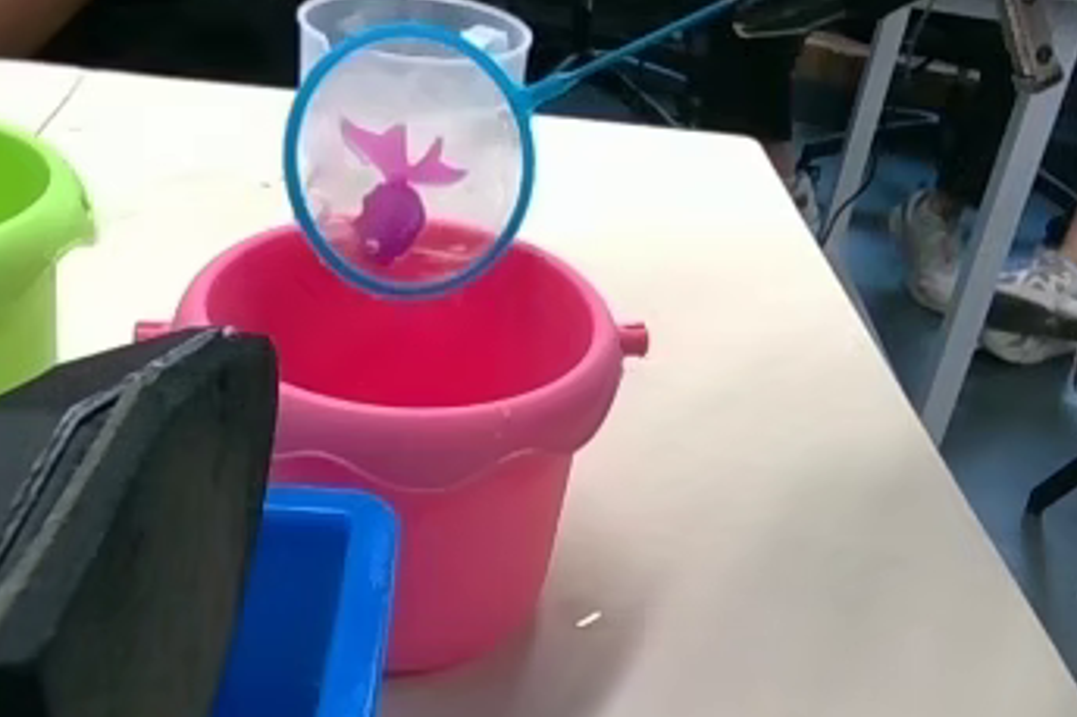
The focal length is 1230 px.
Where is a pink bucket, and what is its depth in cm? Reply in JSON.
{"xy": [502, 352], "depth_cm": 33.3}
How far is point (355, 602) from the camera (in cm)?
21.7
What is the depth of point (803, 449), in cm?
42.3
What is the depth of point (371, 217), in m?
0.309
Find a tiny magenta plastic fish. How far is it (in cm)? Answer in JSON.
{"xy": [389, 214], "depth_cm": 31.1}
